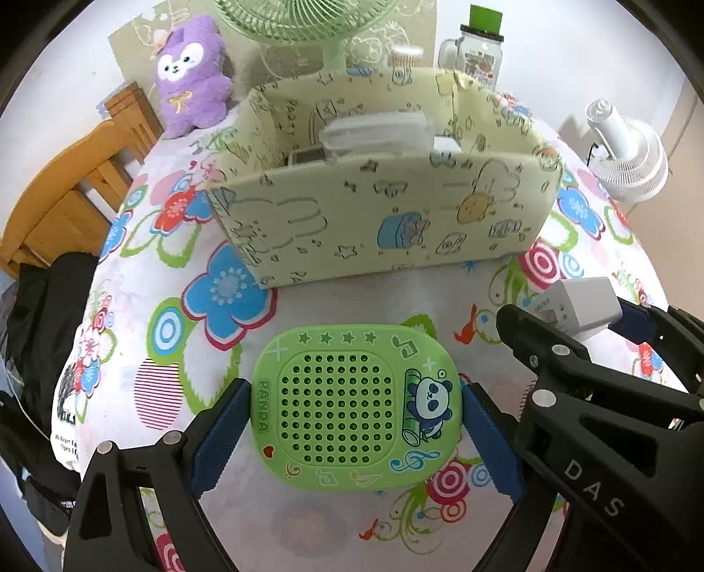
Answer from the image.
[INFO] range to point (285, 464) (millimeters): 94
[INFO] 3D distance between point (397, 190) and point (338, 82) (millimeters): 147
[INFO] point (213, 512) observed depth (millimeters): 124
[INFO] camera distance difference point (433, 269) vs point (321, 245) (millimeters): 44
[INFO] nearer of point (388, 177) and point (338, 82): point (388, 177)
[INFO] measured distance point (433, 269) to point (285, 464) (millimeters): 157
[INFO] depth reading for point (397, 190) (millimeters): 114
